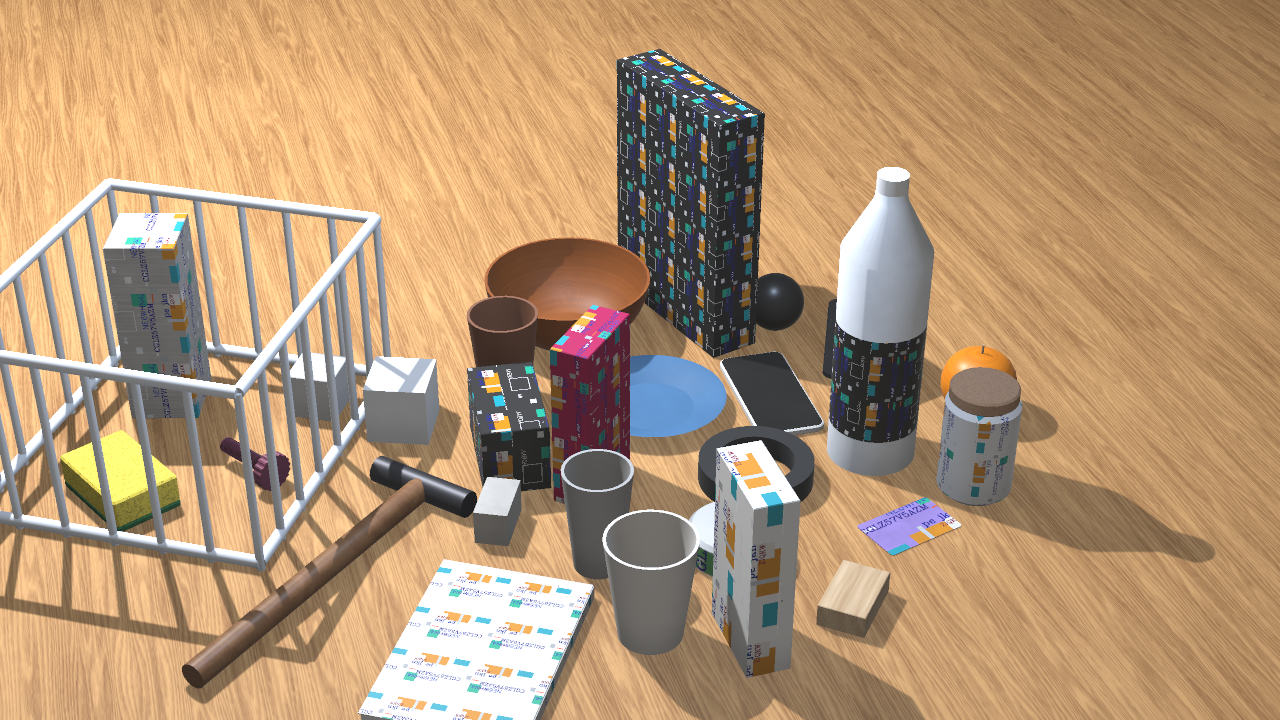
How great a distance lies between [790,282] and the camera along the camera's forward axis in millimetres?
2073

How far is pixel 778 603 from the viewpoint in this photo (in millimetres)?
1589

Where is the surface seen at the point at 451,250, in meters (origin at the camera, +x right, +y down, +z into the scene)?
(-0.224, -0.130, 2.253)

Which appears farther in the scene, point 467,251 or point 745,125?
point 467,251

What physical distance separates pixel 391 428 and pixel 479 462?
10.9 centimetres

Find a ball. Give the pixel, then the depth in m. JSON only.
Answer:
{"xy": [778, 301], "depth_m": 2.060}

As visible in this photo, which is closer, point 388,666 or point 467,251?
point 388,666

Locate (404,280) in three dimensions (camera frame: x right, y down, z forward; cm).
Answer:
(-27.3, -9.2, 219.3)

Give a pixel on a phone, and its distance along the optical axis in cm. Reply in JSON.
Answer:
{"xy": [771, 393], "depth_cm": 198.1}

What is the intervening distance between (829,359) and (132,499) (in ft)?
2.426

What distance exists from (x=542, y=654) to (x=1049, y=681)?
1.428ft

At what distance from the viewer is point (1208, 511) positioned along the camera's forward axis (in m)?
1.825

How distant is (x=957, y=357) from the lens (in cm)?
193.5

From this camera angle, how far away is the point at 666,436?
6.226 feet

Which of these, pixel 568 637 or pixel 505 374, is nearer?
pixel 568 637

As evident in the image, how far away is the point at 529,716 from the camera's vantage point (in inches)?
61.55

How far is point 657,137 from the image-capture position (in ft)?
6.613

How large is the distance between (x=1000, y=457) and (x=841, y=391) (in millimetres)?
165

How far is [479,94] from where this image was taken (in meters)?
2.624
